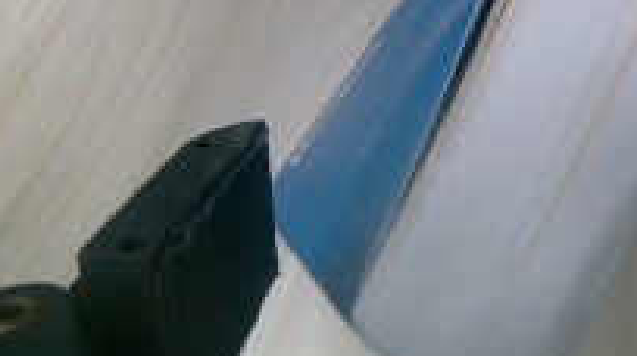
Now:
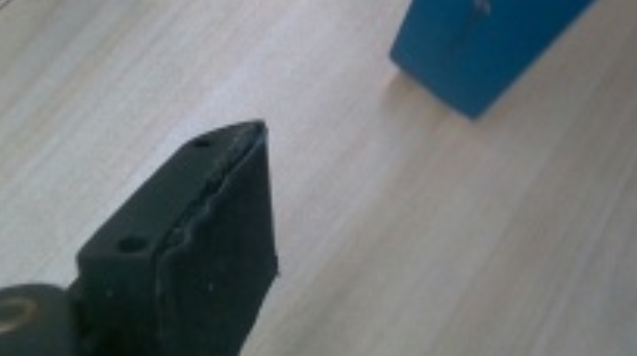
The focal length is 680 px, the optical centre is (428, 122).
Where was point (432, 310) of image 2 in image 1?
out of view
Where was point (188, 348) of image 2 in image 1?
on the gripper
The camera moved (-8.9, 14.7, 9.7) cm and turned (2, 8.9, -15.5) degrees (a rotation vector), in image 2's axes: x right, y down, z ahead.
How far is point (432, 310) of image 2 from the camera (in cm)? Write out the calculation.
Same point in image 1: out of view, so can't triangulate
Estimated depth ~ 16.6 cm
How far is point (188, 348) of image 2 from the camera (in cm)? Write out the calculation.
Same point in image 1: it moves with the camera, so can't triangulate
Estimated depth ~ 7.2 cm
